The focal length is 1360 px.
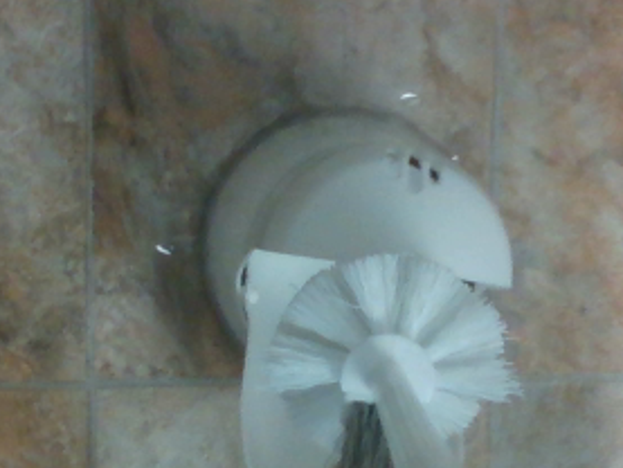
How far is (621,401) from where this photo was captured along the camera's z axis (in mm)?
691

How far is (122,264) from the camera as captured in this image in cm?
66.9

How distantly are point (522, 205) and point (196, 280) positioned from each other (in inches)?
6.50

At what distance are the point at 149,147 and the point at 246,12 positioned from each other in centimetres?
8.1

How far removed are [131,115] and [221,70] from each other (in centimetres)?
4.9

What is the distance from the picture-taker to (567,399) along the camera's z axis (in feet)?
2.26

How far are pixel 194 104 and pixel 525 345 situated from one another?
203mm

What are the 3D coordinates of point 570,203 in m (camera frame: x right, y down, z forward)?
(0.127, -0.015, 0.683)

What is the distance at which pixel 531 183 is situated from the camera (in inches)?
26.81

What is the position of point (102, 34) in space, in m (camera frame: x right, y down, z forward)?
(-0.102, -0.097, 0.661)

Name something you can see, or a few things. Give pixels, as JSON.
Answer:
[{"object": "small white holder", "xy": [356, 208]}]

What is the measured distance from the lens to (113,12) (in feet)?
2.17

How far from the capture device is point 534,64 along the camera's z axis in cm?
67.9

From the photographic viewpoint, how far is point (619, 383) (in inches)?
27.16

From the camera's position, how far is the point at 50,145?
0.66 metres
